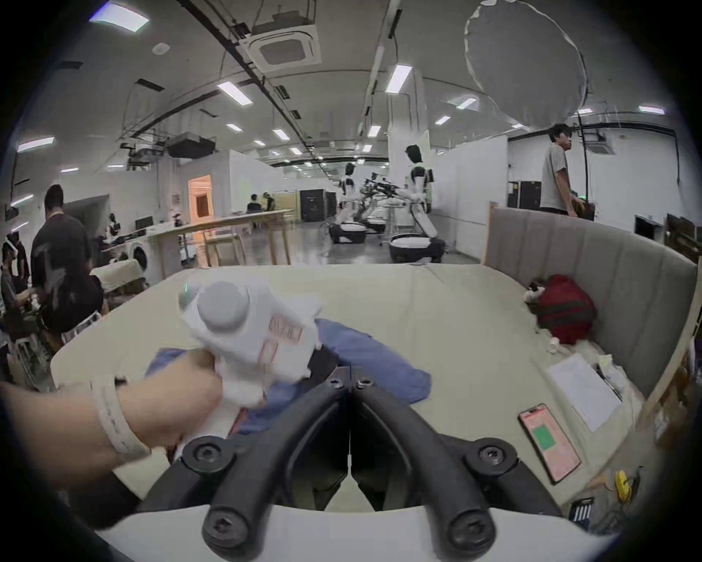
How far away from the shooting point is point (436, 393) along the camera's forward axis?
32.9 cm

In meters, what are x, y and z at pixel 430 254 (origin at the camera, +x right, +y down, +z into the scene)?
(0.967, -0.328, 2.387)

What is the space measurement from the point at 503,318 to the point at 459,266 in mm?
558

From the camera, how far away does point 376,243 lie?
3.962 meters

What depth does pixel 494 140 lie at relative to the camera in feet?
5.974

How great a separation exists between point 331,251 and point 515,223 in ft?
9.456

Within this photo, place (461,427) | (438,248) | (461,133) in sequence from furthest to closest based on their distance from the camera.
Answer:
1. (461,133)
2. (438,248)
3. (461,427)

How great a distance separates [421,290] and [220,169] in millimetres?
7518

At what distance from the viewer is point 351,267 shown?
1071 mm

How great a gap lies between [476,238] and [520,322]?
2.548m

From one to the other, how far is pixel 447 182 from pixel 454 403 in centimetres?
363.2

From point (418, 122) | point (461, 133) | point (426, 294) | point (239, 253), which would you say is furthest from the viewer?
point (461, 133)

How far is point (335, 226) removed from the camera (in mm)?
3742

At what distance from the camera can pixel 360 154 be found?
7598mm

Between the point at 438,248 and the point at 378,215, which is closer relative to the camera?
the point at 438,248

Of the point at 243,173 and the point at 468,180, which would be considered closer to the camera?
the point at 468,180

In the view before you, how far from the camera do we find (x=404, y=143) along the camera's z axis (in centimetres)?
484.7

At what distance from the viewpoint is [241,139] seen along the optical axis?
20.660 feet

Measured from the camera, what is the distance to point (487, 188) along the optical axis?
2181 millimetres

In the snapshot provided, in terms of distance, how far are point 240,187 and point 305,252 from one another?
196.45 inches

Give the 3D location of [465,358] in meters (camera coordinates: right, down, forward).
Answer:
(0.261, 0.175, 0.409)

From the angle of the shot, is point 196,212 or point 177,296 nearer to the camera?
point 177,296

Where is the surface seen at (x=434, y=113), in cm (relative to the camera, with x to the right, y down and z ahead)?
(323.0, -650.3, 588.2)
